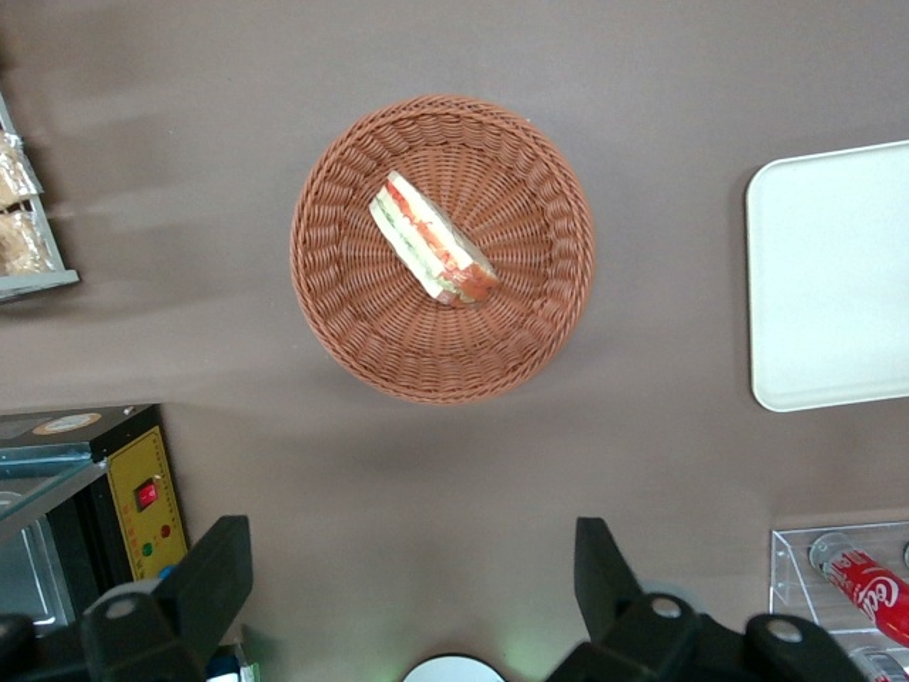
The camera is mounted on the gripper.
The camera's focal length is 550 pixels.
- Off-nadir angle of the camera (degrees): 13°
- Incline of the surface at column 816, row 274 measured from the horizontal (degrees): 0°
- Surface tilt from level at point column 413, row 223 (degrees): 43°
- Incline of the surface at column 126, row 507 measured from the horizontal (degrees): 89°
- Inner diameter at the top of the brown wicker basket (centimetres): 27.4 centimeters
